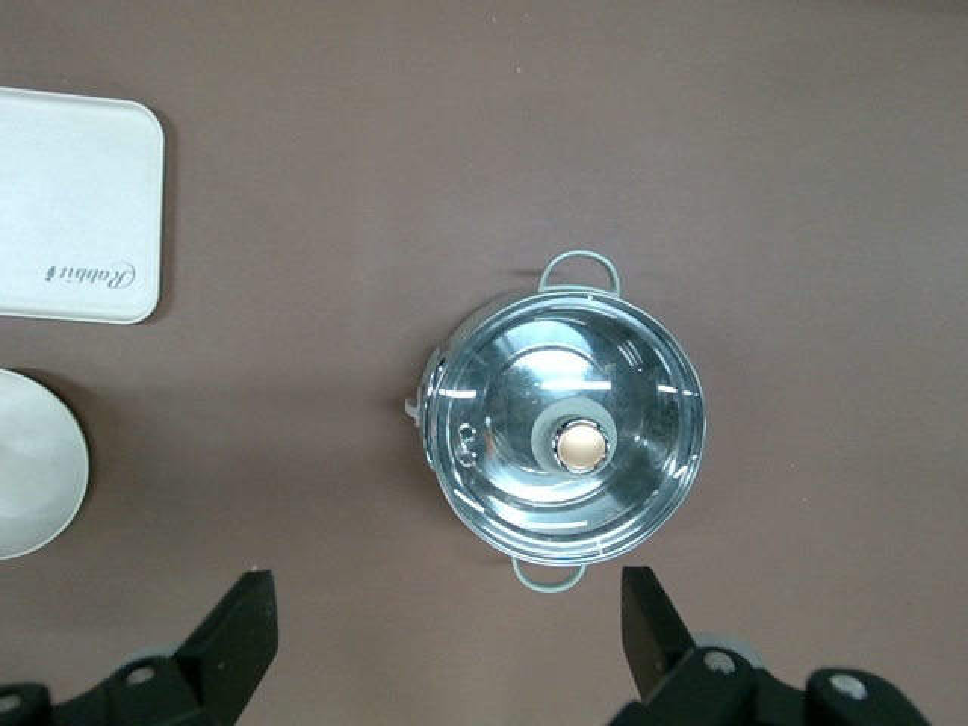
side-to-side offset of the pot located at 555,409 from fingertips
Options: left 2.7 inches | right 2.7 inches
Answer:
right 2.7 inches
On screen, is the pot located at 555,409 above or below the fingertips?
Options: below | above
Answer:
above
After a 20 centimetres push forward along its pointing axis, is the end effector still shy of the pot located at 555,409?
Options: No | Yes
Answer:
Yes
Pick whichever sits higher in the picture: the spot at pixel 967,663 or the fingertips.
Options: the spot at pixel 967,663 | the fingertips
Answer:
the fingertips
